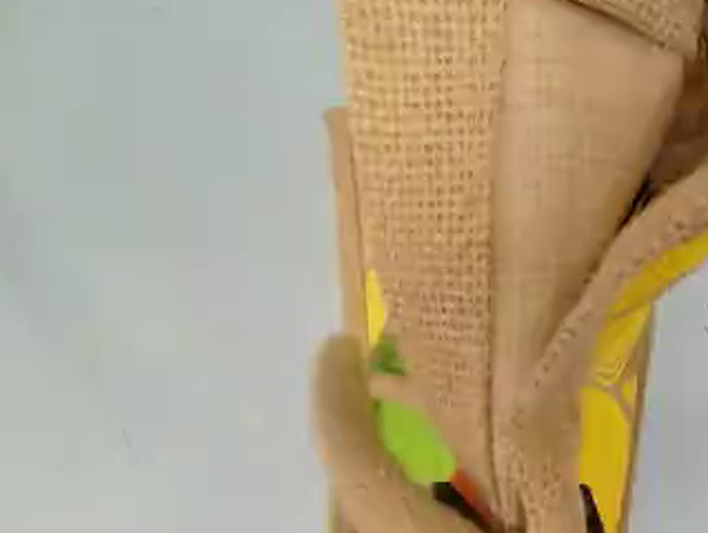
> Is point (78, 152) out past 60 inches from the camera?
No.
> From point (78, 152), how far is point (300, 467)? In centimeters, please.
57.0 centimeters.
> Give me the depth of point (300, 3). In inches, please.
34.1 inches.
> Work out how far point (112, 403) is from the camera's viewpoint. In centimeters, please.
96.1 centimeters.
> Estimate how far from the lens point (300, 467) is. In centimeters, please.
86.9 centimeters.
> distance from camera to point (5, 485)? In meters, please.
1.019 meters.
